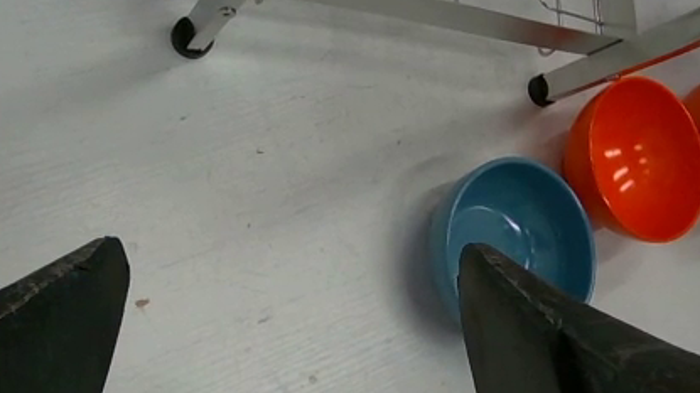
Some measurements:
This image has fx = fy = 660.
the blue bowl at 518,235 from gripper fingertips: 0.325 metres
